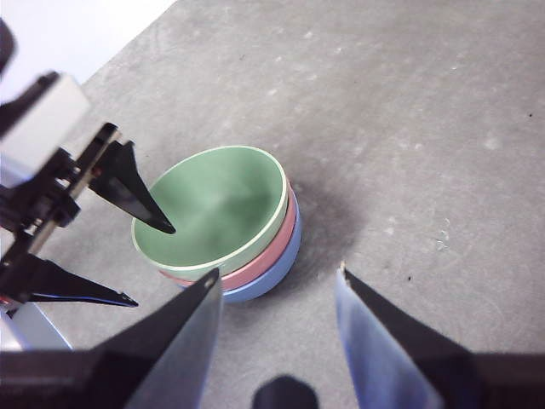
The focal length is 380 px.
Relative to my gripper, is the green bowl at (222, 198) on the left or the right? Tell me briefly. Left, I think.
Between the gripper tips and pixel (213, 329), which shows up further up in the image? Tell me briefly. The gripper tips are further up in the image.
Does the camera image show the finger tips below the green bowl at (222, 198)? Yes.
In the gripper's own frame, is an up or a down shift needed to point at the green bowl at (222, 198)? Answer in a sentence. The gripper should go down.
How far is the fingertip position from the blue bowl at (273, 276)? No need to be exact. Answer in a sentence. I'd put it at 22cm.
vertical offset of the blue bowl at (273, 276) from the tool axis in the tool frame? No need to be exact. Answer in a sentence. Shift 11cm down.
